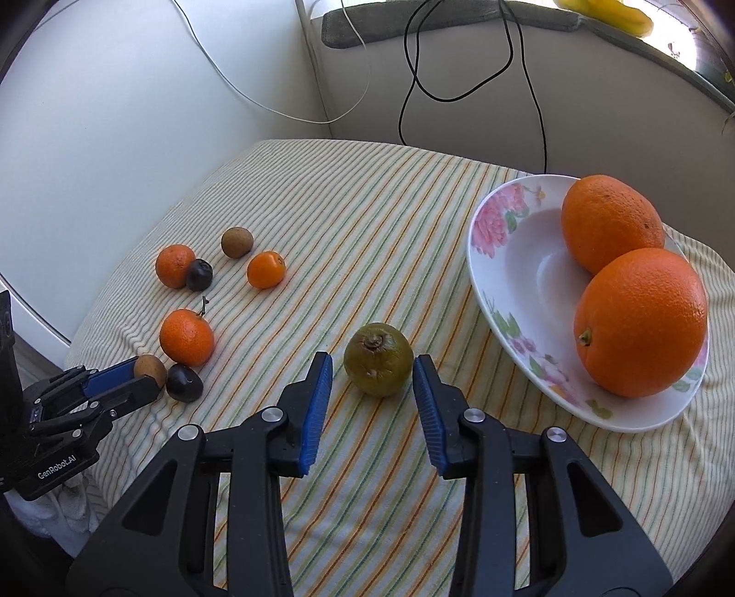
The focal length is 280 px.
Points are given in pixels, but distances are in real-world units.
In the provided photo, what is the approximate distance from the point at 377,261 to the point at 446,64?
355 mm

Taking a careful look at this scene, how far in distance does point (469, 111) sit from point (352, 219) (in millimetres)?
314

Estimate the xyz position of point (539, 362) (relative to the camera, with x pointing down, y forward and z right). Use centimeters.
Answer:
(3.0, 9.9, 7.0)

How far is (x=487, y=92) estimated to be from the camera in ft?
1.036

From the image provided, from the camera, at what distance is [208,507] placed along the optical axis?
48 millimetres

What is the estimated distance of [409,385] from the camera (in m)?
0.131

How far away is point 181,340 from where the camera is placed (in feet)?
0.447

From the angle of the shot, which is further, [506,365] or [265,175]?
[265,175]

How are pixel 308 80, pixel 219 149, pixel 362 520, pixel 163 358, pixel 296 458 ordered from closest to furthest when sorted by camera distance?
1. pixel 296 458
2. pixel 362 520
3. pixel 163 358
4. pixel 219 149
5. pixel 308 80

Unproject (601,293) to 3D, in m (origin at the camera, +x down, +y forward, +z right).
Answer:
(0.001, 0.085, 0.092)

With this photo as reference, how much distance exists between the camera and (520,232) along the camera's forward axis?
156 mm

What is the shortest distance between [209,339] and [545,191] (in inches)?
9.47

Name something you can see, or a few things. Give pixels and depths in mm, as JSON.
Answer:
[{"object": "green fruit", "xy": [378, 358], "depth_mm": 113}, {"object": "flowered bowl", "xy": [500, 256], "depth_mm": 142}]

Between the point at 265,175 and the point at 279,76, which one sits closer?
the point at 265,175

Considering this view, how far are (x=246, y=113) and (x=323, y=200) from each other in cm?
28.2

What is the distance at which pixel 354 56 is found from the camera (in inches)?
14.14

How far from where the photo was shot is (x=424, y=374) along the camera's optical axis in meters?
0.100

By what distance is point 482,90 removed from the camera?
1.036 feet
